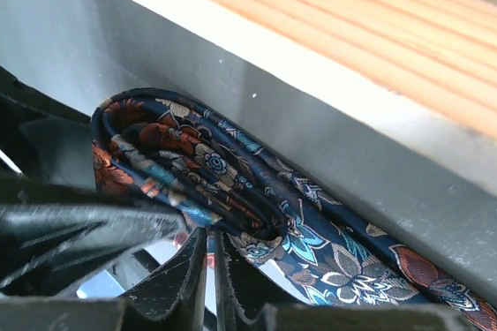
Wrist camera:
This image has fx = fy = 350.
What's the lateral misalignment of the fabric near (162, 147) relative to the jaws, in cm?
Probably 2.1 cm left.
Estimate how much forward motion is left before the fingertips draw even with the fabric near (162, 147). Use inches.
Looks like 1.2 in.
